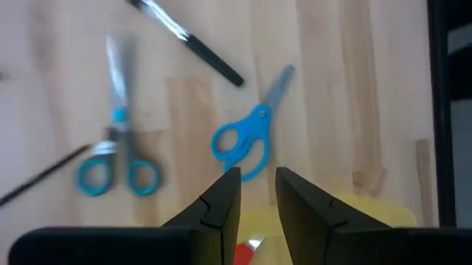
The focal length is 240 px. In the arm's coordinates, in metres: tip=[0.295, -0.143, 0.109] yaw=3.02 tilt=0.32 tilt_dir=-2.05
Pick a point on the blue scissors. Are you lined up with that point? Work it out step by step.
Blue scissors: at (245, 134)
Spot straight below the gripper: (234, 148)
Error right in the picture: about 0.010 m
Error up in the picture: about 0.014 m
Picture right, in the arm's axes = (cos(yaw), sin(yaw)) = (cos(3.02), sin(3.02)) = (-0.993, 0.121)
Picture up, in the arm's axes = (-sin(yaw), cos(yaw)) = (-0.121, -0.993)
Move = error right * picture right + error up * picture up = 0.010 * (-0.993, 0.121) + 0.014 * (-0.121, -0.993) = (-0.012, -0.013) m
Goal = tip + move = (0.295, -0.143) + (-0.012, -0.013) = (0.283, -0.156) m
Length of the move = sqrt((-0.012)^2 + (-0.013)^2) = 0.018 m
Lined up (within 0.02 m)? 0.018 < 0.02, so yes
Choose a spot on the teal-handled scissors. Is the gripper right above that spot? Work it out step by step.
Teal-handled scissors: at (130, 159)
Spot straight below the gripper: (234, 148)
Error right in the picture: about -0.097 m
Error up in the picture: about -0.009 m
Picture right, in the arm's axes = (cos(yaw), sin(yaw)) = (cos(3.02), sin(3.02)) = (-0.993, 0.121)
Picture up, in the arm's axes = (-sin(yaw), cos(yaw)) = (-0.121, -0.993)
Move = error right * picture right + error up * picture up = -0.097 * (-0.993, 0.121) + (-0.009) * (-0.121, -0.993) = (0.097, -0.003) m
Goal = tip + move = (0.295, -0.143) + (0.097, -0.003) = (0.392, -0.146) m
Length of the move = sqrt(0.097^2 + (-0.003)^2) = 0.097 m
Lined up (within 0.02 m)? 0.097 >= 0.02, so no
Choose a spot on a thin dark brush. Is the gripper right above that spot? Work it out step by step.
Thin dark brush: at (193, 43)
Spot straight below the gripper: (234, 148)
Error right in the picture: about -0.038 m
Error up in the picture: about 0.098 m
Picture right, in the arm's axes = (cos(yaw), sin(yaw)) = (cos(3.02), sin(3.02)) = (-0.993, 0.121)
Picture up, in the arm's axes = (-sin(yaw), cos(yaw)) = (-0.121, -0.993)
Move = error right * picture right + error up * picture up = -0.038 * (-0.993, 0.121) + 0.098 * (-0.121, -0.993) = (0.026, -0.102) m
Goal = tip + move = (0.295, -0.143) + (0.026, -0.102) = (0.321, -0.245) m
Length of the move = sqrt(0.026^2 + (-0.102)^2) = 0.105 m
Lined up (within 0.02 m)? 0.105 >= 0.02, so no
